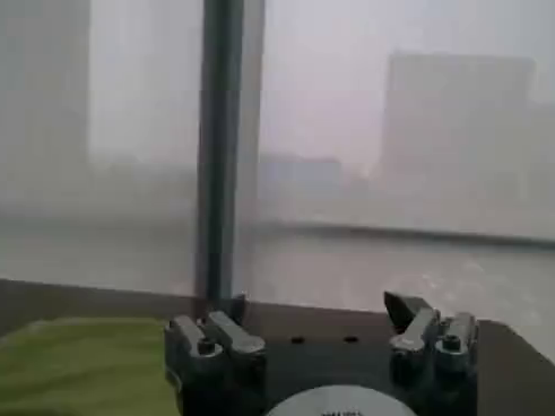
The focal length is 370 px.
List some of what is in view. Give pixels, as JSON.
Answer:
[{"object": "T-shirt", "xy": [59, 363]}, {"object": "table", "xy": [523, 379]}]

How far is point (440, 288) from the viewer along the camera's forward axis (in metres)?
0.693

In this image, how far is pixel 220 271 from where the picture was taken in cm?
78.0

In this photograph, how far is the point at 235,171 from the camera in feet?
2.468

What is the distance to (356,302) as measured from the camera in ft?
2.406

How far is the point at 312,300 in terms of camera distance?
0.752 metres

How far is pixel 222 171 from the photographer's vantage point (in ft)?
2.470

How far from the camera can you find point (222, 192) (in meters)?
0.760
